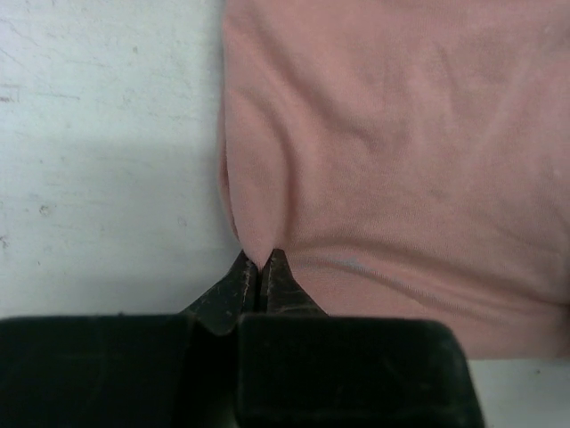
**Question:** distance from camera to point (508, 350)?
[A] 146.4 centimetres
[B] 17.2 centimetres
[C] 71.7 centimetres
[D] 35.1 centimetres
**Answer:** B

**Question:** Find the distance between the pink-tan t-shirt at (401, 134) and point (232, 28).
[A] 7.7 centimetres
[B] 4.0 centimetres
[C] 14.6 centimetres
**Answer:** A

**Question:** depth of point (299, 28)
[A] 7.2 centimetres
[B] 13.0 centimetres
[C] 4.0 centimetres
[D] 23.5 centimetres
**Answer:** B

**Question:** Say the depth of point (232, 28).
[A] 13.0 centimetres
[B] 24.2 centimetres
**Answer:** A

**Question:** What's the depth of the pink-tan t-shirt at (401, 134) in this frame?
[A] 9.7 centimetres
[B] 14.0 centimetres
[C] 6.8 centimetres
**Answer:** B

